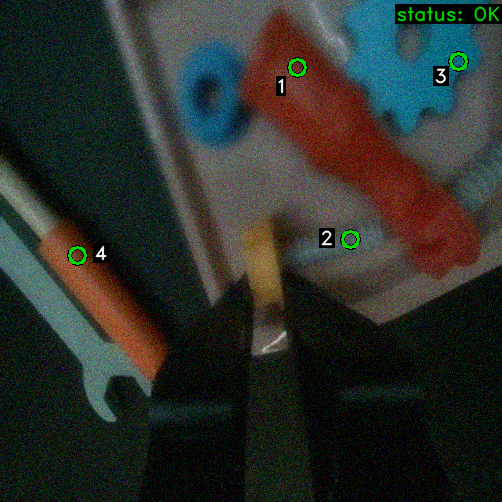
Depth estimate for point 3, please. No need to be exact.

It's roughly 10 cm from the lens.

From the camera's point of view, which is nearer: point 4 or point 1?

Point 1 is closest.

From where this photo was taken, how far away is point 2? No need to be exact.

12 cm or so.

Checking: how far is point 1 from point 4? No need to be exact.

11 cm

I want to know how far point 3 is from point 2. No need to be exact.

approx 6 cm

